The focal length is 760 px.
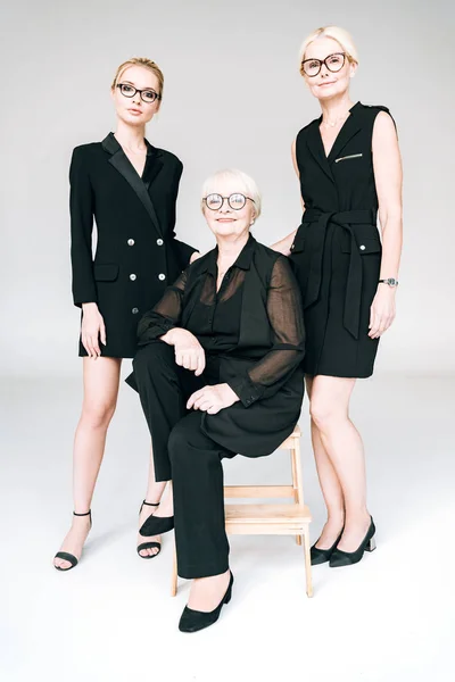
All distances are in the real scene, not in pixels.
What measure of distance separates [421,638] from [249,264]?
4.34ft

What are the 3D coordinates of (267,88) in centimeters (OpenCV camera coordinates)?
(32, -200, 598)

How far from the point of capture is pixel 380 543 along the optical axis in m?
3.03

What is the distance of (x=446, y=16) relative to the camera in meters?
5.99

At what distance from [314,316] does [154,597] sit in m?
1.14

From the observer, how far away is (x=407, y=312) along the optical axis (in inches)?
247

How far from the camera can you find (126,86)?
279 centimetres

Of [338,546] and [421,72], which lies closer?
[338,546]

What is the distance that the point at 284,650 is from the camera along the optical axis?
229cm

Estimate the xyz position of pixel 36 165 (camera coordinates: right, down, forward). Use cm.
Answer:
(-152, -140, 604)

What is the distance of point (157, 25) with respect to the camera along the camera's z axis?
5973 millimetres

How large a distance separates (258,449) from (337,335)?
532mm

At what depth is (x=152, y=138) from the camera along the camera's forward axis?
19.0ft

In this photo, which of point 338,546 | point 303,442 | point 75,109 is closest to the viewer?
point 338,546

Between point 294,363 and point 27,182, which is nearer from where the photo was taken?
point 294,363

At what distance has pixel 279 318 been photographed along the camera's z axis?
256 cm

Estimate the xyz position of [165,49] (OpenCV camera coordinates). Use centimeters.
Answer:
(-49, -229, 596)

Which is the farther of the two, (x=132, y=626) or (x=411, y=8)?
(x=411, y=8)

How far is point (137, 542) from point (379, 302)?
1.36m

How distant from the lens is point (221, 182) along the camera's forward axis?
258 cm

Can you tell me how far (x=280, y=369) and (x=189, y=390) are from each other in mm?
355

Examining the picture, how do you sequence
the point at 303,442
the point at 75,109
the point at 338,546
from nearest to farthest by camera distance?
the point at 338,546 → the point at 303,442 → the point at 75,109

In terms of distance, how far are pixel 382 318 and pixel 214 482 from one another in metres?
0.87
